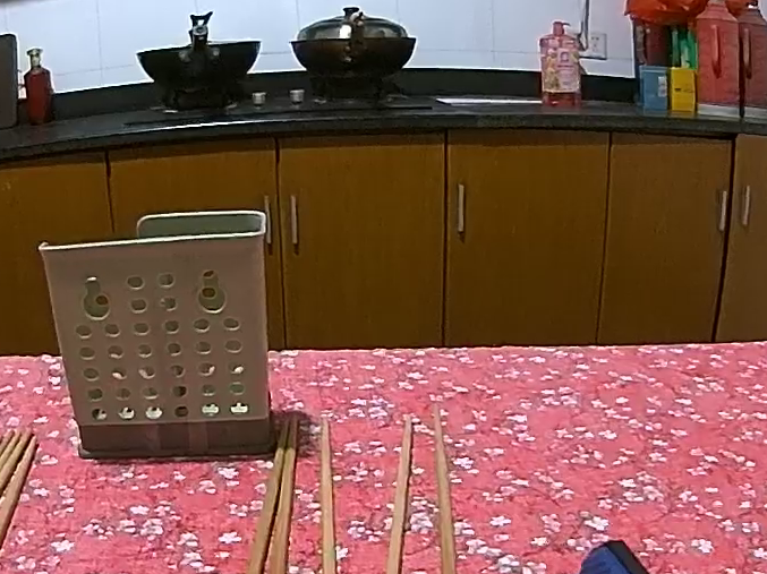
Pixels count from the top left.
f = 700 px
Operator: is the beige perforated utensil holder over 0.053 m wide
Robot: yes
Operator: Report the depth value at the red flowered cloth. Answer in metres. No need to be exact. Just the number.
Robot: 0.33
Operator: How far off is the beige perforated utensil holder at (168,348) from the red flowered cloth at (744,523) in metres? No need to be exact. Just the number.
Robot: 0.36
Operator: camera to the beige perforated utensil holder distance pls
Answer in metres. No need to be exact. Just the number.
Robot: 0.42
